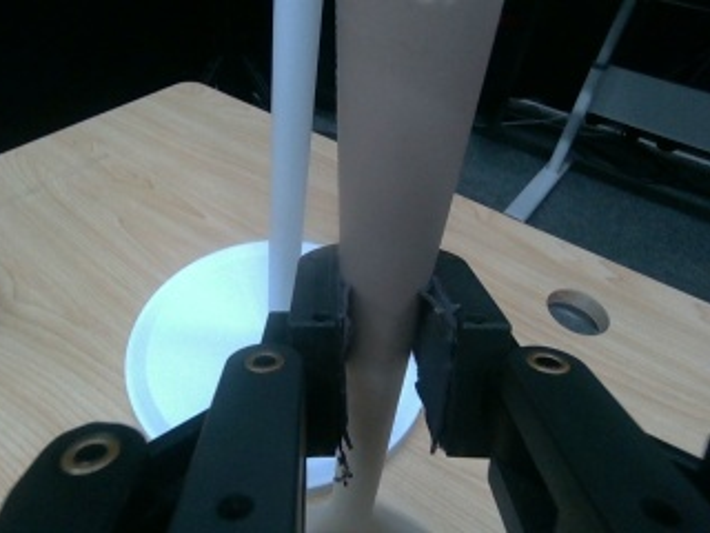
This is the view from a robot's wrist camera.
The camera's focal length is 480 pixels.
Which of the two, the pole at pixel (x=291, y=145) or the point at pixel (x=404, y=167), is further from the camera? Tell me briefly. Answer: The pole is the more distant one.
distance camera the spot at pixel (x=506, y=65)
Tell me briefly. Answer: I'd estimate 170 cm.
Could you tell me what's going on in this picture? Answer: A black two-fingered gripper is closed around a pale upright pole above a light wood-grain table, with a thinner white pole and a round white disc just behind it.
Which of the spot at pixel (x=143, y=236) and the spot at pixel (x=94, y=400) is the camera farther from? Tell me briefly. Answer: The spot at pixel (x=143, y=236) is farther.
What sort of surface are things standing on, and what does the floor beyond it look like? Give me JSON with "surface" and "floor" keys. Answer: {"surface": "light wood-grain tabletop", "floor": "dark grey, carpet-like"}
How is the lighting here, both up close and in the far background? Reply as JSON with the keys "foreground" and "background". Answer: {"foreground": "moderately lit, with a bright bluish-white glare on the round base", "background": "very dark"}
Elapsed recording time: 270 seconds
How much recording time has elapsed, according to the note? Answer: 270 seconds
